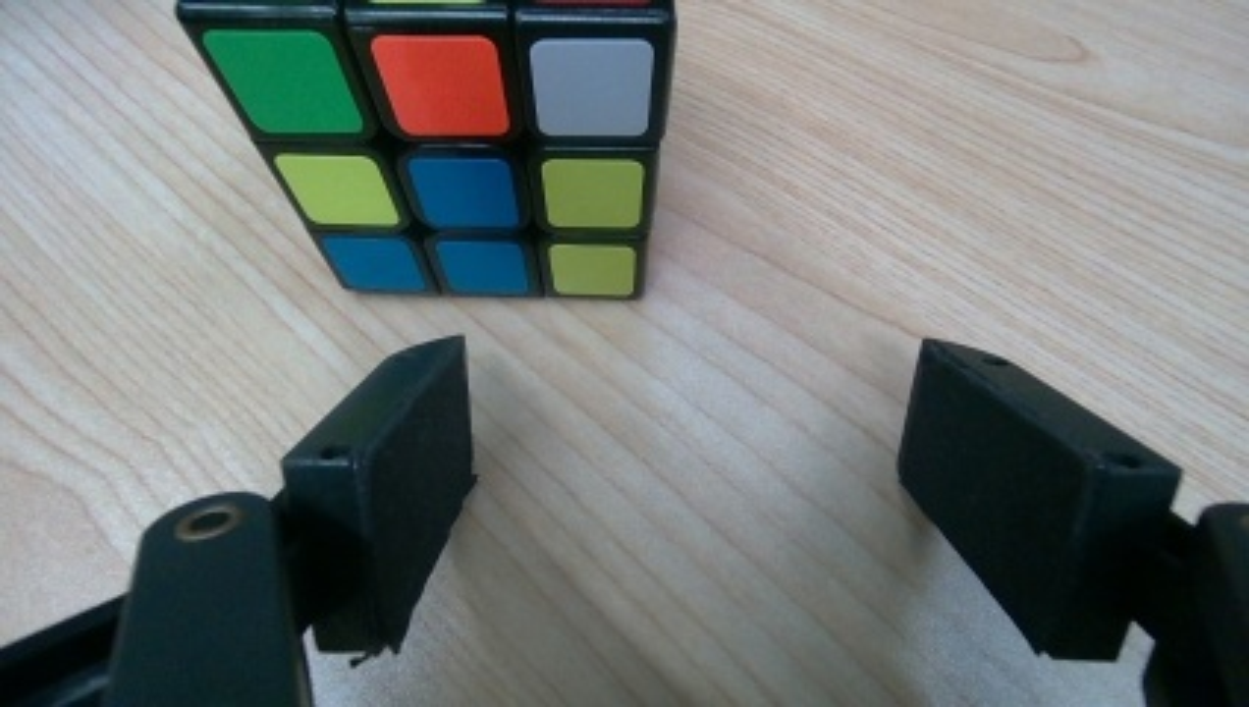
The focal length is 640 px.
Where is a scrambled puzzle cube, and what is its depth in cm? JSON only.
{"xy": [452, 122], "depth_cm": 8.3}
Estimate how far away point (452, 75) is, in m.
0.077
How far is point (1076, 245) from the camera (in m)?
0.125
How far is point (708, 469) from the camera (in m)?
0.103
